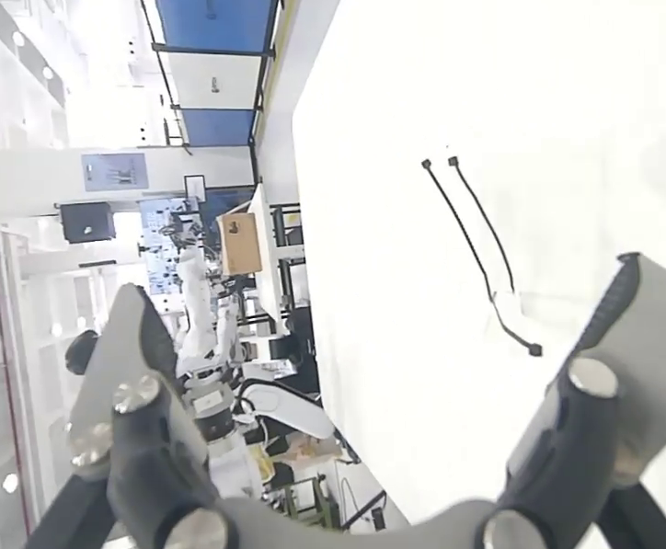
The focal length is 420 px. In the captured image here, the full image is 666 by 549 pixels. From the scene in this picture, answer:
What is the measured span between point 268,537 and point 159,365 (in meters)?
0.05

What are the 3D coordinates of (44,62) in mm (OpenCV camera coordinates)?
(-3058, -2336, 4918)

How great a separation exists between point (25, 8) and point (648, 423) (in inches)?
229.95

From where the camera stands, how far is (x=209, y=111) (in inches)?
172.97

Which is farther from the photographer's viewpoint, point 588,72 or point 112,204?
point 112,204

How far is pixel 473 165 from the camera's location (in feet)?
0.83

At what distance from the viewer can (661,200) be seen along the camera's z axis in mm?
134

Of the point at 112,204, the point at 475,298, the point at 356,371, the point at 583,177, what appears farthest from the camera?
the point at 112,204

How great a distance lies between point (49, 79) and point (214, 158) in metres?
1.98

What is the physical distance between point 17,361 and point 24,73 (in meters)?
3.01

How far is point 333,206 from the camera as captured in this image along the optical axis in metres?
0.59

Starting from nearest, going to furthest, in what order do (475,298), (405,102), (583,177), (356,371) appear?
(583,177)
(475,298)
(405,102)
(356,371)

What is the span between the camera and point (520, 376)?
24.1 centimetres

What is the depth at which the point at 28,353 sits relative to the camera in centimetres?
482.4

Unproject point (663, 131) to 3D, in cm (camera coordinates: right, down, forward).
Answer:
(12.1, -5.2, 12.9)

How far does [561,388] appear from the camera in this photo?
2.82 inches

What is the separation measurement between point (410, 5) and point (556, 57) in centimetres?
16.8

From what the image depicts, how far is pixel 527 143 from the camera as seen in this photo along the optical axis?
0.658 feet

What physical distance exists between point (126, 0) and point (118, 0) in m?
0.09

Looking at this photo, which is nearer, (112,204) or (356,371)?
(356,371)

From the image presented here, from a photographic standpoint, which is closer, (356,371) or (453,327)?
(453,327)

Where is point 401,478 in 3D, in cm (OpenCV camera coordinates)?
(9.1, 25.3, 51.5)

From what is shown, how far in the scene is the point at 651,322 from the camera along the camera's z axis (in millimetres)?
74
